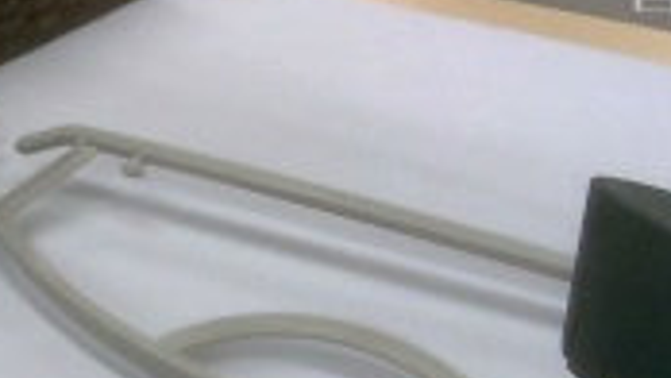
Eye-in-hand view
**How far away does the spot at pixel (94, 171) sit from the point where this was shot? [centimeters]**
Somewhere near 36.8cm.

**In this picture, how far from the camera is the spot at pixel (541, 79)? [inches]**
It's about 17.6in away.

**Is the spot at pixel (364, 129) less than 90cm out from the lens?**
Yes.

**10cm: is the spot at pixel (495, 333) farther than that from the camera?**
Yes.

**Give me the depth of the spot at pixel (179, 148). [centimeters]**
Roughly 35.1cm from the viewpoint.

